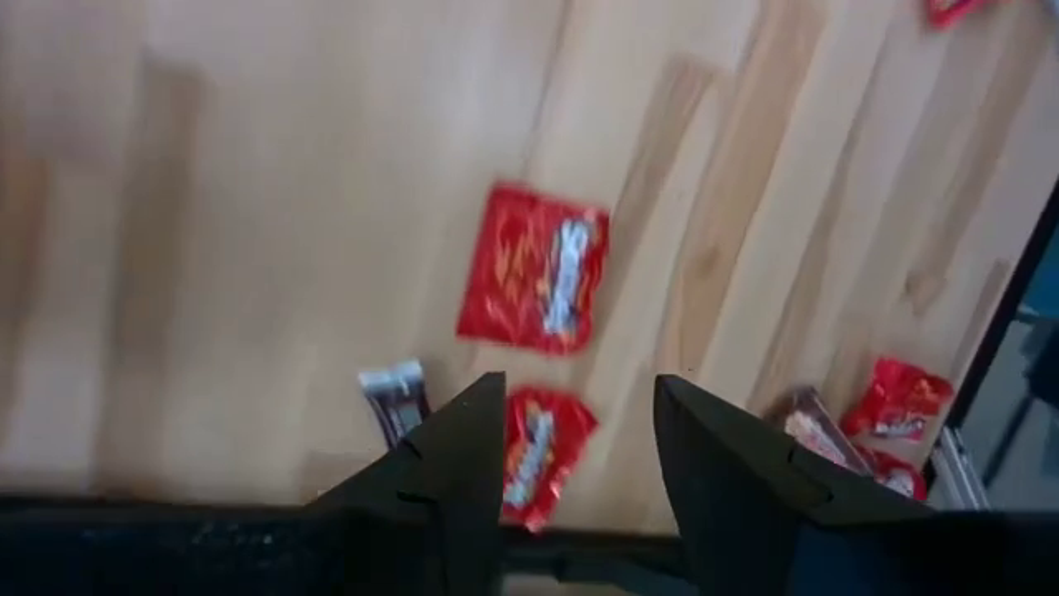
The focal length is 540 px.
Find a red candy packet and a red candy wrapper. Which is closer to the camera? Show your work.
Red candy packet: pixel (910, 394), depth ≈ 35.4 cm
Red candy wrapper: pixel (541, 237), depth ≈ 27.3 cm
Compare the depths: 27.3 < 35.4
Closer: red candy wrapper
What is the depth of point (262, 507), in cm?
27.4
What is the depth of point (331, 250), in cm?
25.2
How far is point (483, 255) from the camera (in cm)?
27.0
